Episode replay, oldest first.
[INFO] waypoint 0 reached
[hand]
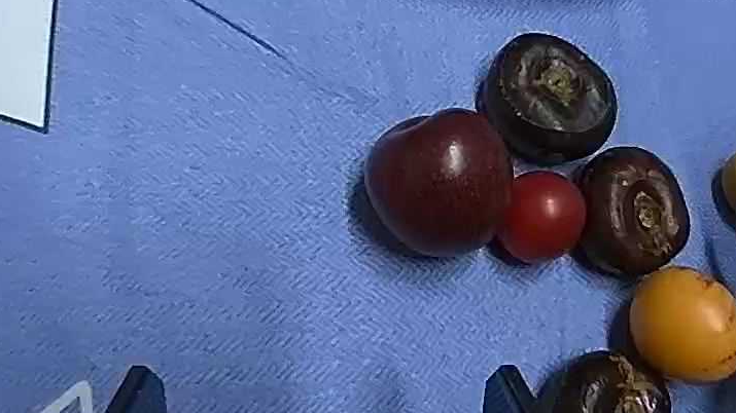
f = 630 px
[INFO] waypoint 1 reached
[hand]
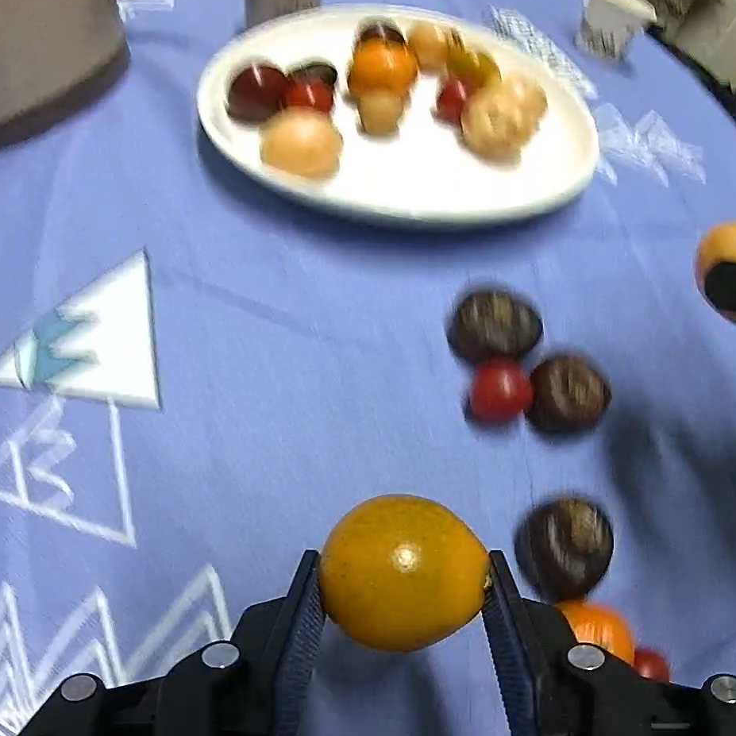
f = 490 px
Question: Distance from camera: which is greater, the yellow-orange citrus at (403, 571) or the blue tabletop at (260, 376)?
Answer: the blue tabletop

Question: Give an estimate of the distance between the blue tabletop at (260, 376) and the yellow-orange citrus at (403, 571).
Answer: roughly 14.3cm

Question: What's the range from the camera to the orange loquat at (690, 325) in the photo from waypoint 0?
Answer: roughly 16.1cm

